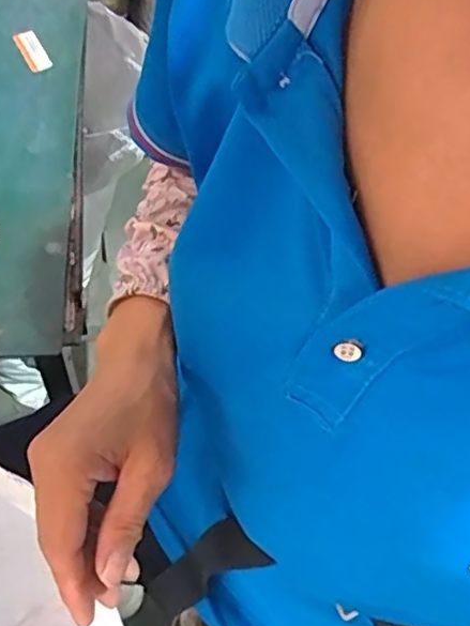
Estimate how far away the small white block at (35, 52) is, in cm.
76.9
